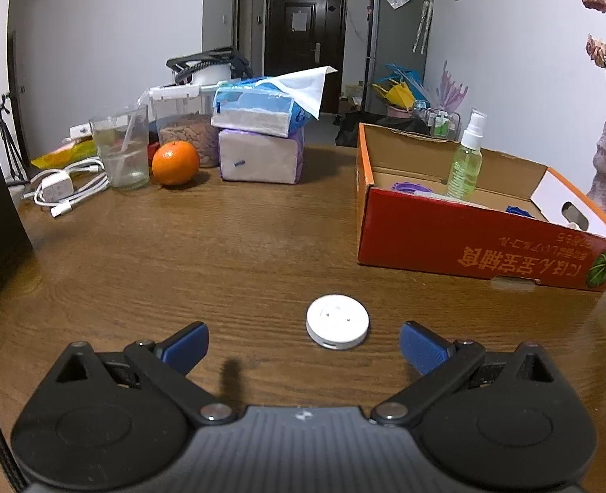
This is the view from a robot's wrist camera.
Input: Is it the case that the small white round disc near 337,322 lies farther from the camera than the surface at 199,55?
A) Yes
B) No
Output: B
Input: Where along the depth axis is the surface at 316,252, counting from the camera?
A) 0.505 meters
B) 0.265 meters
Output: B
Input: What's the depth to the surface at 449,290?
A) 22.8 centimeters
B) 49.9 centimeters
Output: A
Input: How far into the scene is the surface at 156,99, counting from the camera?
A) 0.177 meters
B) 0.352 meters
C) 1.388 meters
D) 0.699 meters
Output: B
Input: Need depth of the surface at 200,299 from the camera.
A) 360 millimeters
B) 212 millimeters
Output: B
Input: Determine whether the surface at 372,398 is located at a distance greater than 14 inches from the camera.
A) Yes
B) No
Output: B
